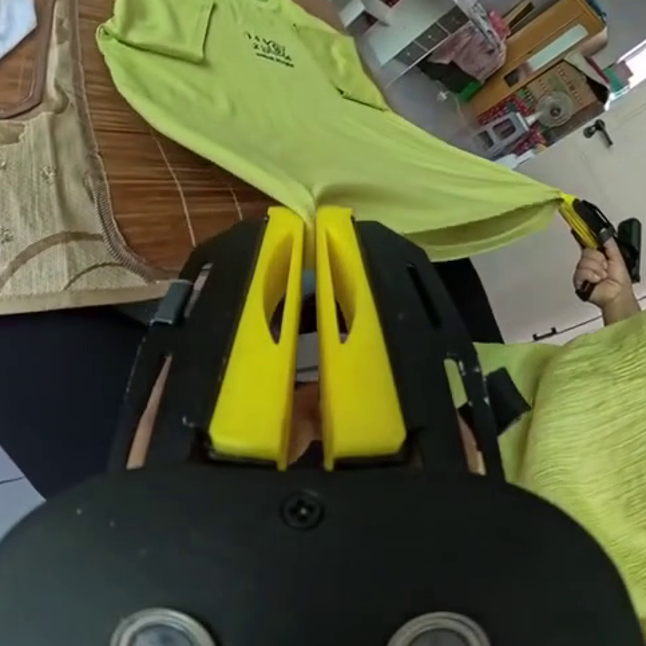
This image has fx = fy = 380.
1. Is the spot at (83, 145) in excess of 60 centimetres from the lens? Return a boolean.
false
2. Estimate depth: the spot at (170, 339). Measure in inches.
It's about 3.1 inches away.
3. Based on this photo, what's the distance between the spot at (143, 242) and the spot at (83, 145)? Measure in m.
The distance is about 0.112 metres.
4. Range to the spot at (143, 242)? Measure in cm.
It's 28.1 centimetres away.
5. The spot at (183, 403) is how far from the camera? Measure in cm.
Approximately 7.1 centimetres.
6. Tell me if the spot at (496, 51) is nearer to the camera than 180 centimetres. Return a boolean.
false
